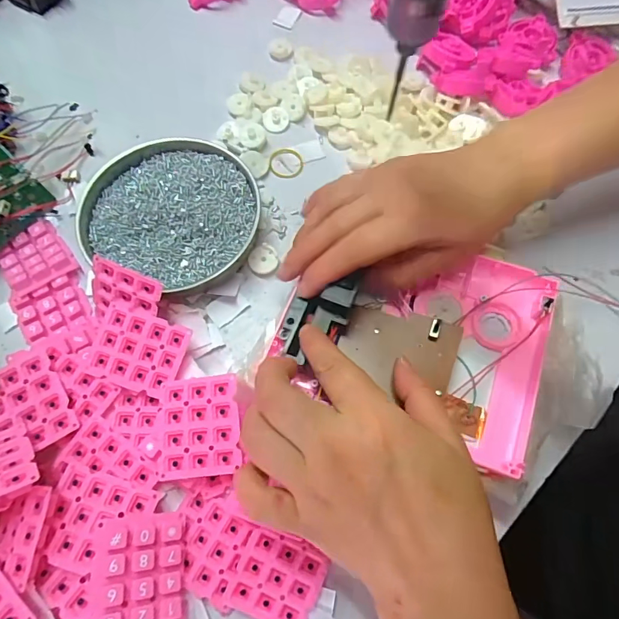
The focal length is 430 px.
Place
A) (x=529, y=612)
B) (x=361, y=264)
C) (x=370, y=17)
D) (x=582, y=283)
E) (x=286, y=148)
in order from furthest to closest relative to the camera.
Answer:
(x=370, y=17)
(x=286, y=148)
(x=582, y=283)
(x=529, y=612)
(x=361, y=264)

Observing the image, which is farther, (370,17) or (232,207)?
(370,17)

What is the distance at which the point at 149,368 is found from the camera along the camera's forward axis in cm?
29.3

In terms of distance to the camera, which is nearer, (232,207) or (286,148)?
(232,207)

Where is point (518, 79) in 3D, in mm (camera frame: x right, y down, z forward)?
(189, -208, 393)

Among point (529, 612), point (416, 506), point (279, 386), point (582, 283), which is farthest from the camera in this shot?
point (582, 283)

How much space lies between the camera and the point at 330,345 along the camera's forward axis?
237 mm

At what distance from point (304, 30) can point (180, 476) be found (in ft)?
1.398

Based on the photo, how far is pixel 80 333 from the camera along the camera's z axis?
1.009 ft

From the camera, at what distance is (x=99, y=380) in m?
0.292

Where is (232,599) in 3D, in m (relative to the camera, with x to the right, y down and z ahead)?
(-0.044, 0.167, 0.251)

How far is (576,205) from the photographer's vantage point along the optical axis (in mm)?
361

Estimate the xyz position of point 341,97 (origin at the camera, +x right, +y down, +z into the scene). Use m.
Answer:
(0.029, -0.192, 0.392)

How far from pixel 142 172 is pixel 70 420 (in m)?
0.201

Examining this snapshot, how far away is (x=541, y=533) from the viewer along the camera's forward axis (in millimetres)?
292

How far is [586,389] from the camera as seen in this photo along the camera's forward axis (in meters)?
0.276

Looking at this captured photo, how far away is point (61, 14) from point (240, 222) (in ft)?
1.038

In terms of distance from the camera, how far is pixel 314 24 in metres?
0.441

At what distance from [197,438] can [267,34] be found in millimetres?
395

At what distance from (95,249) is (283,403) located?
0.696 feet

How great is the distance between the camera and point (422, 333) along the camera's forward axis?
280mm

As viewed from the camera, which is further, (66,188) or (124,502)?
(66,188)

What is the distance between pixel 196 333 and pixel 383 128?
0.772ft
